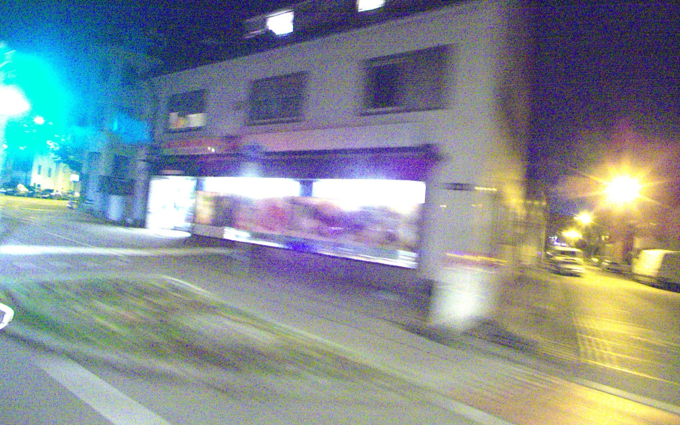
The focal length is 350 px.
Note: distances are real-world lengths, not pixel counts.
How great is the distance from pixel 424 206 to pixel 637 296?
1373cm

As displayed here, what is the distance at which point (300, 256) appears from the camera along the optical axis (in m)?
11.0

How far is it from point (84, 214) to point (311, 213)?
631 inches

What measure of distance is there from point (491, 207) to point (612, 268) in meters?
47.7

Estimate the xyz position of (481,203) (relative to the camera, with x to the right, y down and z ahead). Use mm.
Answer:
(3504, -445, 8728)

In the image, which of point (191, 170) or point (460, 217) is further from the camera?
point (191, 170)

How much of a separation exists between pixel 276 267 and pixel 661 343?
8.73 m

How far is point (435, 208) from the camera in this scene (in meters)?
9.31

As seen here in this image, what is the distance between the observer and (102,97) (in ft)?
72.9

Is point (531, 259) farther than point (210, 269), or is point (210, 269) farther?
point (531, 259)

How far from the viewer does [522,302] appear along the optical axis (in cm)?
1011

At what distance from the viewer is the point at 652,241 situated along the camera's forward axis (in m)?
41.4

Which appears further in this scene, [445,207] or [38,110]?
[38,110]

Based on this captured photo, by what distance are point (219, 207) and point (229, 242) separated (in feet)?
4.56

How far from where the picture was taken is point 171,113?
52.2 feet

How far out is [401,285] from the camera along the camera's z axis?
30.2ft

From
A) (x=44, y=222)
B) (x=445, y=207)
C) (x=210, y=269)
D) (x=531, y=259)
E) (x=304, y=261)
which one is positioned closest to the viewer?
(x=210, y=269)

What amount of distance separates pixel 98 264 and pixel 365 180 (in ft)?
22.1

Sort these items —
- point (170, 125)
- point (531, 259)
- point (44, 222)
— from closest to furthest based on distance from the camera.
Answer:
point (44, 222), point (170, 125), point (531, 259)

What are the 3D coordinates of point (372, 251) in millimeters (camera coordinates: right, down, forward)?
(873, 815, 9892)

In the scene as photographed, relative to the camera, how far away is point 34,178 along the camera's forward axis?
53.0 m

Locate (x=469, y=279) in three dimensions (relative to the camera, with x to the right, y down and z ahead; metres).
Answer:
(2.15, 0.94, 5.89)

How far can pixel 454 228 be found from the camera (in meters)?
9.02
